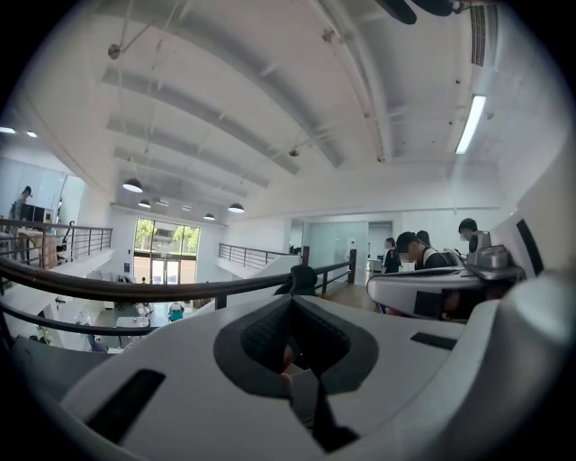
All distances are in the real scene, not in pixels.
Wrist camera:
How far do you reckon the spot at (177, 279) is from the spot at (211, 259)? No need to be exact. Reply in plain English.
The estimated distance from the spot at (211, 259) to the spot at (177, 279) is 6 feet.
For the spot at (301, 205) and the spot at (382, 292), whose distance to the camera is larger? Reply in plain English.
Of the spot at (301, 205) and the spot at (382, 292), the one with the larger depth is the spot at (301, 205).
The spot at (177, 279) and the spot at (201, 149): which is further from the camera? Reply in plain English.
When the spot at (177, 279) and the spot at (201, 149) are compared by camera distance, the farther is the spot at (177, 279).
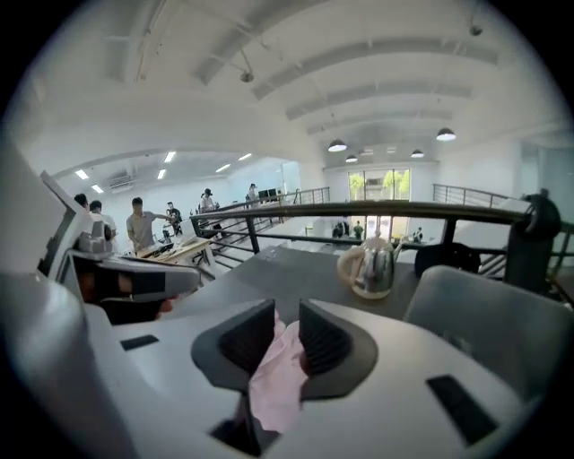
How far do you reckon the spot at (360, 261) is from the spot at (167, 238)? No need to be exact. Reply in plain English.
The estimated distance from the spot at (167, 238) to the spot at (360, 261) is 7 feet.
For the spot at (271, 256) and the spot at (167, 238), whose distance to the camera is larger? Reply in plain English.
Of the spot at (271, 256) and the spot at (167, 238), the one with the larger depth is the spot at (167, 238).
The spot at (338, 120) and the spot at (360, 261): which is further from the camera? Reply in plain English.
When the spot at (338, 120) and the spot at (360, 261) are compared by camera distance, the farther is the spot at (338, 120).
